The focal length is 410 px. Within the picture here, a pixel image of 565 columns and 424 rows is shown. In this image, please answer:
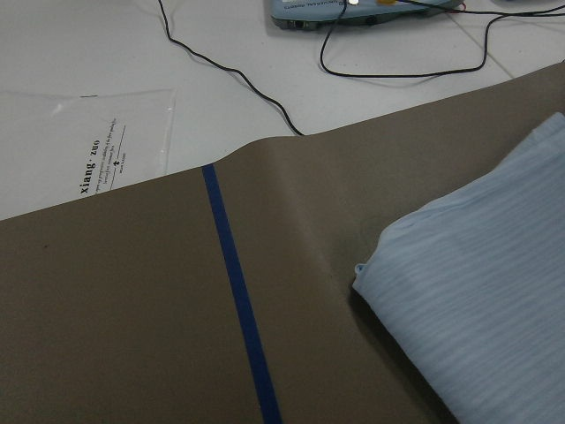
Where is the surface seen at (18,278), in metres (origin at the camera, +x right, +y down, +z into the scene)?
(-0.193, 0.047, 0.300)

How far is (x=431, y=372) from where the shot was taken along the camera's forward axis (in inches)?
9.34

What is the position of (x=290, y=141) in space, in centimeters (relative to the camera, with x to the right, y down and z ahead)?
(0.7, -6.2, 35.2)

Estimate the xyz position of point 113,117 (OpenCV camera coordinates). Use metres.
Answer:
(-0.227, -0.131, 0.550)

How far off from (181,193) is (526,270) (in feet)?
0.845

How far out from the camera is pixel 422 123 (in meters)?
0.356

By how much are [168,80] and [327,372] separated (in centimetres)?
48.7

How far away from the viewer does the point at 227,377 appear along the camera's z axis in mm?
248

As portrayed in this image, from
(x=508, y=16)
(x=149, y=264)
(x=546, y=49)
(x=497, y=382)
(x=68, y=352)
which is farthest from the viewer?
(x=508, y=16)

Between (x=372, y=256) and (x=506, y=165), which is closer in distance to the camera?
(x=372, y=256)

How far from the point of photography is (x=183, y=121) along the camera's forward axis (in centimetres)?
53.7

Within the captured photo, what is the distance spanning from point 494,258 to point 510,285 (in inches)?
0.82

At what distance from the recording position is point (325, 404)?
23.5 cm

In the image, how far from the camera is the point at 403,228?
0.285m

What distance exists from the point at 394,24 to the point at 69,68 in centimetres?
50.0

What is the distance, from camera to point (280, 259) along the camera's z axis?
0.291 meters

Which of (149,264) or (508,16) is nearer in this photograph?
(149,264)

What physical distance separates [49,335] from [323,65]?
474 millimetres

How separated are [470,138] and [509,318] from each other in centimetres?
15.6

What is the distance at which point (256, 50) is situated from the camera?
61.5cm

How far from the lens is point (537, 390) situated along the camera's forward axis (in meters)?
0.229

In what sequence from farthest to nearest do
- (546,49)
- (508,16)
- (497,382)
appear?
1. (508,16)
2. (546,49)
3. (497,382)
